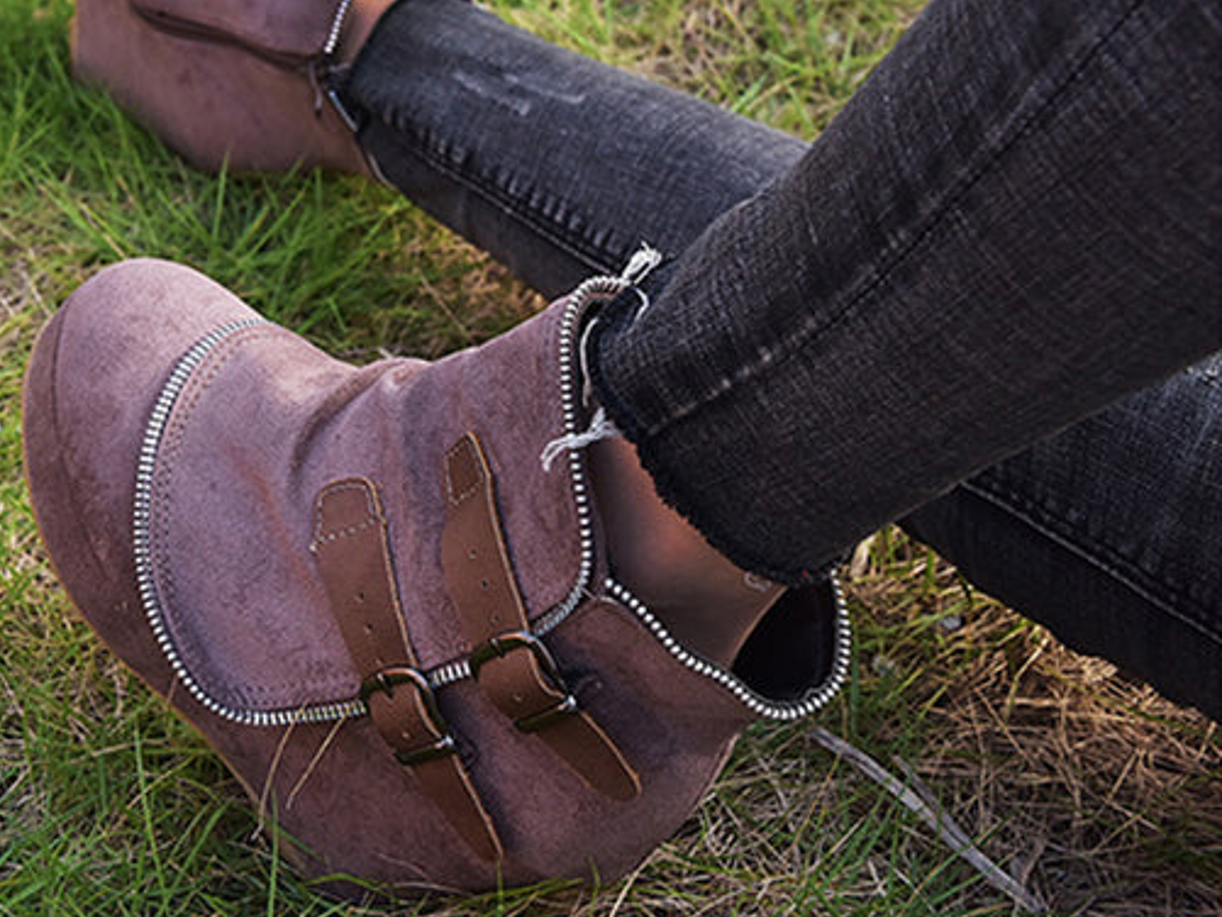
more distant of pixel 1174,289 / pixel 415,603 = pixel 415,603
estimated depth of the buckle seen at 542,671 (mm) = 617
the leather buckle strap seen at 391,654 depth value (mm) = 638
pixel 293,435 depth estimate (mm) = 670
